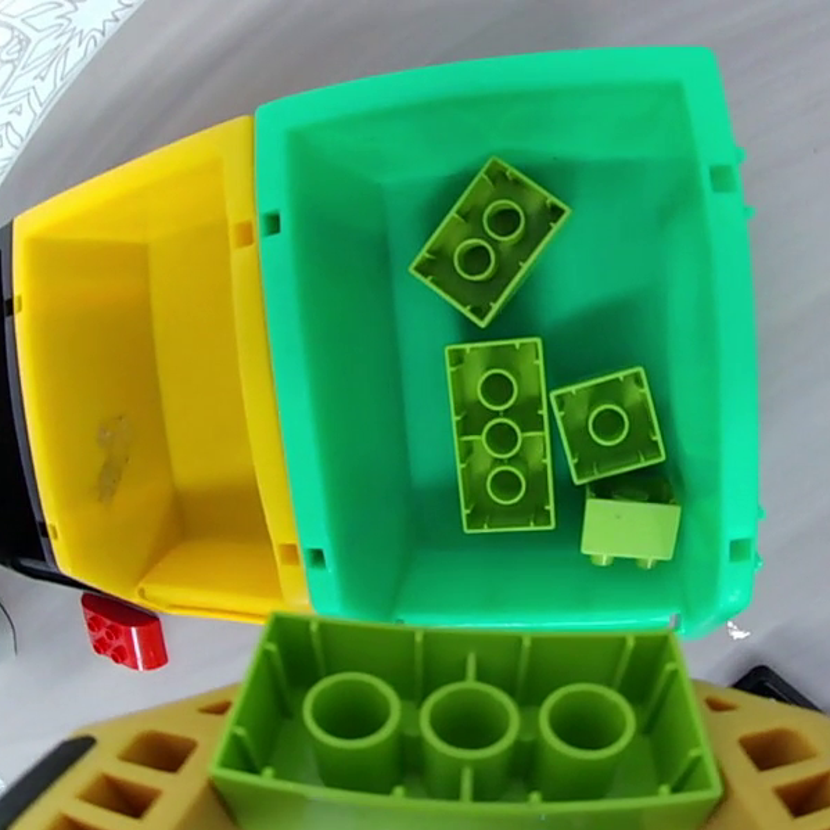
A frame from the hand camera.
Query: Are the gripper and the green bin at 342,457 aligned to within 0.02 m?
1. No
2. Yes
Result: 1.
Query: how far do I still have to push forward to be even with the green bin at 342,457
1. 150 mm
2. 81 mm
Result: 2.
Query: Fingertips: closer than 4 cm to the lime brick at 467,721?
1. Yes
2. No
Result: 1.
